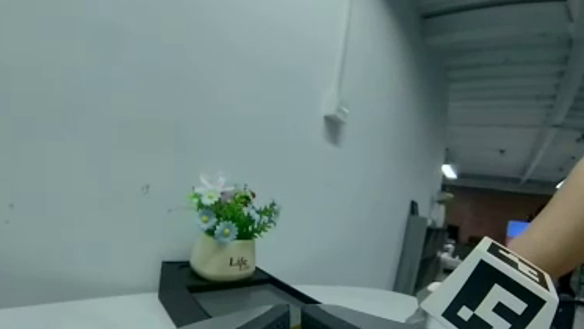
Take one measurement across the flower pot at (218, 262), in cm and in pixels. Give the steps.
True span: about 11.6 cm
Edges: (192, 255), (254, 263)
Span in the image = sqrt((254 - 192)^2 + (263 - 255)^2) = 63 px
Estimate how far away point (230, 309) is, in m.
0.351
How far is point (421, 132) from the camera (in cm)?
156.6
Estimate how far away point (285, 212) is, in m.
0.696
